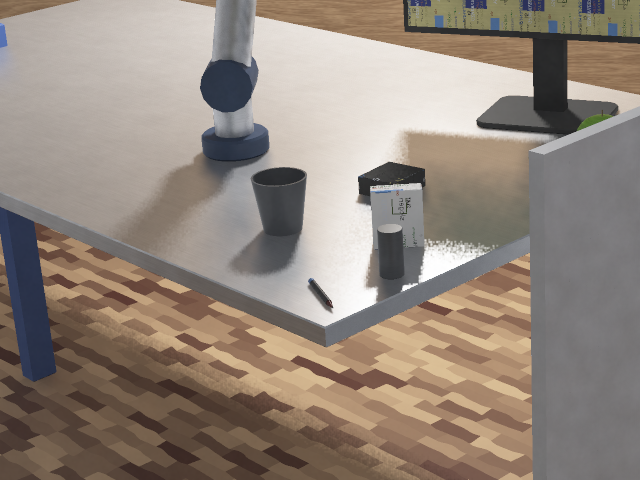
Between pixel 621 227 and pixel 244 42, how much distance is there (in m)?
0.996

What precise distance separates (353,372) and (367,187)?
4.372ft

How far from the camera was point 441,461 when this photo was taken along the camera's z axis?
3.132 meters

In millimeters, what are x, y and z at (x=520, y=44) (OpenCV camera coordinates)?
(635, -620, 4635)

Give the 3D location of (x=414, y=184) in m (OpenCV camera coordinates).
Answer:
(0.133, -0.078, 2.058)

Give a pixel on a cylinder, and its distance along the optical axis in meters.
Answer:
(390,251), 1.957 meters

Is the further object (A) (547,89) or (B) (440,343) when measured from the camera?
(B) (440,343)

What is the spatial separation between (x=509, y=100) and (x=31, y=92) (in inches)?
38.32

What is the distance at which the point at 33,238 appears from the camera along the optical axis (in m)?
3.498

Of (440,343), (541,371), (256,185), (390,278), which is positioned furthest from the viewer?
(440,343)

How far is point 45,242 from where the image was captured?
4.467 metres

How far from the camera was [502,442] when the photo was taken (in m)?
3.188

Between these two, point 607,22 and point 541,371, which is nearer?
point 541,371

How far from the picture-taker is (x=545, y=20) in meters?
2.510

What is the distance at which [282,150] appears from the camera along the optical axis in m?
2.507

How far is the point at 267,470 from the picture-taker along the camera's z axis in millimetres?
3144

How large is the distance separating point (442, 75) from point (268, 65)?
0.381m

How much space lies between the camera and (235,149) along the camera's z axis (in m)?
2.459
